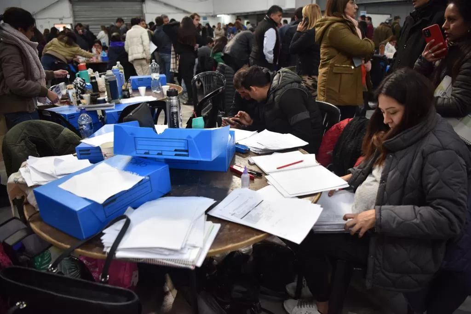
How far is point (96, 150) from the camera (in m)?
1.631
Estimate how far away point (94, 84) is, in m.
3.361
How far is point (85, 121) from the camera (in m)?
2.768
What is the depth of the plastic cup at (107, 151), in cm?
158.0
